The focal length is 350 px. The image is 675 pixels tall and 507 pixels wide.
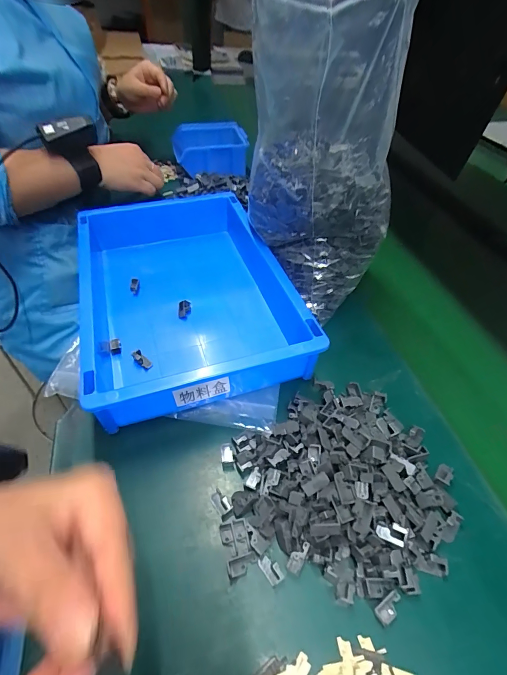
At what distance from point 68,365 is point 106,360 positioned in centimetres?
4.6

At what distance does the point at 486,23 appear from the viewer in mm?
483

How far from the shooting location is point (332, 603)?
24.1 cm

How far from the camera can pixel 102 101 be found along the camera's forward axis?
69.3cm

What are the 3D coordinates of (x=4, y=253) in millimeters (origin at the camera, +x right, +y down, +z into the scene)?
(-430, -145, 604)

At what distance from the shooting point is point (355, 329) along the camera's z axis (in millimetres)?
422

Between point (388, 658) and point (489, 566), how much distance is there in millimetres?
102

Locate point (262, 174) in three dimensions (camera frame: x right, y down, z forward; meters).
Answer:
(0.009, -0.164, 0.352)

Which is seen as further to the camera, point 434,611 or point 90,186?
point 90,186

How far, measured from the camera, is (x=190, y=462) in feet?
1.004

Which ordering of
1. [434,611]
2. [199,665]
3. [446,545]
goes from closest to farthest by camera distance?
[199,665] < [434,611] < [446,545]

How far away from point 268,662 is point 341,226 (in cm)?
35.9

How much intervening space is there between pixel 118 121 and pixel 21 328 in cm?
47.7

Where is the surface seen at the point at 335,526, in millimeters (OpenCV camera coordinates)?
(57, 133, 246)

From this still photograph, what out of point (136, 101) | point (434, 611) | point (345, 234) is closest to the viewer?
point (434, 611)

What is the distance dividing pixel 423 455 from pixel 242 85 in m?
1.335

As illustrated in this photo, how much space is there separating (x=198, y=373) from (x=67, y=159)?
41.4cm

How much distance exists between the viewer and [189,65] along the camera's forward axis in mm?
1174

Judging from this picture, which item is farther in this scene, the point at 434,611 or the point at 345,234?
the point at 345,234

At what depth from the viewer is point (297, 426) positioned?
31.1 centimetres

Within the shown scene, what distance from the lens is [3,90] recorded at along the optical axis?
474 millimetres

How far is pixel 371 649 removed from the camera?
0.223 metres

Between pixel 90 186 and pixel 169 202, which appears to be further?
pixel 90 186
